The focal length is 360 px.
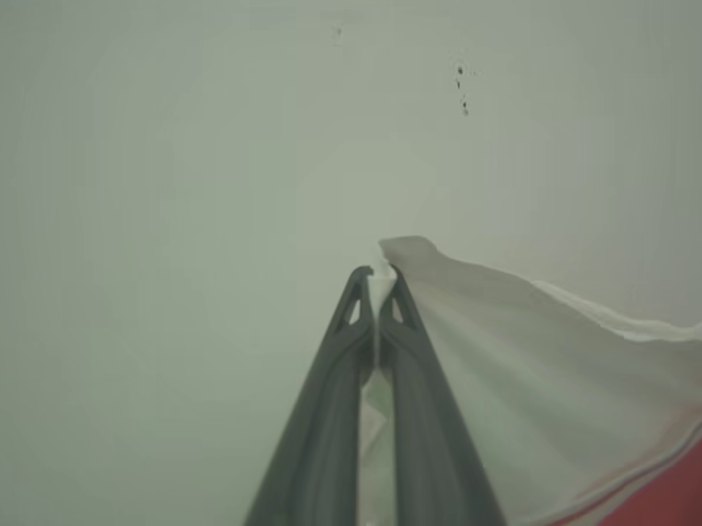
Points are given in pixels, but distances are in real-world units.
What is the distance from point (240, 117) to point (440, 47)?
0.162 m

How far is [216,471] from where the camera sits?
0.829ft

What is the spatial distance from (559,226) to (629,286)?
2.74 inches

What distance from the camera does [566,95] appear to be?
251mm

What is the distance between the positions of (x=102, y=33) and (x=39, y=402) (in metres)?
0.378

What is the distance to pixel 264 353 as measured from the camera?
0.819 ft

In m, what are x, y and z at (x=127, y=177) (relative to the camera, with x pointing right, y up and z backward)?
(-0.156, 0.060, -0.263)

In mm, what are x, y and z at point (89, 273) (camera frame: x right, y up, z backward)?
(-173, -7, -252)

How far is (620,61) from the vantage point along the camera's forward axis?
254 mm

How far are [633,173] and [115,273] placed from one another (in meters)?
0.376

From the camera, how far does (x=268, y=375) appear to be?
250 mm

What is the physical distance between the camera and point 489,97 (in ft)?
0.832

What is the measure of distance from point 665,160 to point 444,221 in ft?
0.598

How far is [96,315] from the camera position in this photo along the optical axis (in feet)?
0.827

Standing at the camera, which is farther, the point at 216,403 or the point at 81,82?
the point at 81,82

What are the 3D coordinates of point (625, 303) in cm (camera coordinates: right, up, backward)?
(20.2, -3.0, -24.1)

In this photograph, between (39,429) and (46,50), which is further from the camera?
(46,50)

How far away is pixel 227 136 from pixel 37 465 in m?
0.261

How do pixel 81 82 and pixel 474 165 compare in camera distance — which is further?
pixel 81 82

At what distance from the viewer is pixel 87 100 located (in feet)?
1.284

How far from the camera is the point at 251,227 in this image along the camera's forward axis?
0.249m
